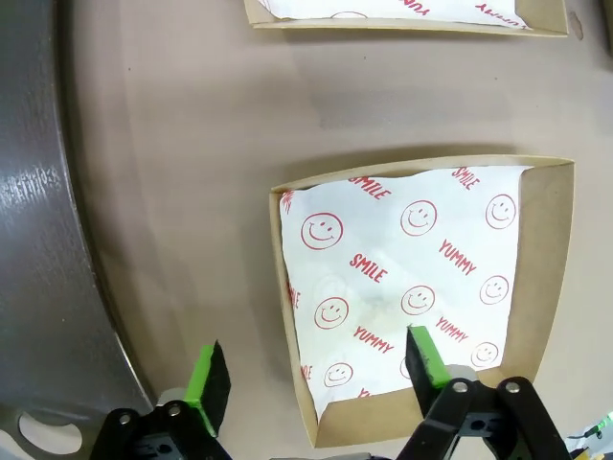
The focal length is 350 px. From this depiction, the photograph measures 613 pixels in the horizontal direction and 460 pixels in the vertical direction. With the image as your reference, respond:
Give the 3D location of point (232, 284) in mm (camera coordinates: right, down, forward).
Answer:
(-35, 24, 162)

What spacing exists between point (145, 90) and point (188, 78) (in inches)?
0.82

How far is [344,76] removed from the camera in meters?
0.132

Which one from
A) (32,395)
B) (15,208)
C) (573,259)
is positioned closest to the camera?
(15,208)

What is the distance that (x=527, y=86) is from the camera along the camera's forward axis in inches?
5.21

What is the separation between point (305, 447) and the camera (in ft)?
0.675

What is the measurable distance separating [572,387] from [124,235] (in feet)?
1.106

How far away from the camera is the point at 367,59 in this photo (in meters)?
0.130

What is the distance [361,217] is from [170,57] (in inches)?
4.33

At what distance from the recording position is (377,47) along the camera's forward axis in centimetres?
12.8

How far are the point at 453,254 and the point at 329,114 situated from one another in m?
0.089

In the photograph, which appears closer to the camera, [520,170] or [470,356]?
[520,170]

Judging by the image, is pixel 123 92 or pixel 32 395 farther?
pixel 32 395

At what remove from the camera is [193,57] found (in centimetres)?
12.7

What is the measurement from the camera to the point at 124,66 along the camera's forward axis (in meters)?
0.127

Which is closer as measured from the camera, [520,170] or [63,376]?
[520,170]

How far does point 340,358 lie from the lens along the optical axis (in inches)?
7.04

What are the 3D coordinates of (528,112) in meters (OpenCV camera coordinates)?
(0.108, -0.059, 0.137)

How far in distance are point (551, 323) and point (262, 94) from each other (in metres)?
0.178

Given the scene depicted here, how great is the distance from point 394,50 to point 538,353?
0.561ft

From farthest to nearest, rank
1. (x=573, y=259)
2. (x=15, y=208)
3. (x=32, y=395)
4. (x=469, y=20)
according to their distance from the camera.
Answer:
(x=32, y=395)
(x=573, y=259)
(x=15, y=208)
(x=469, y=20)

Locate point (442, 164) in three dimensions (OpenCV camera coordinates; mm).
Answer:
(58, -30, 137)

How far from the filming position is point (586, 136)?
13.9cm
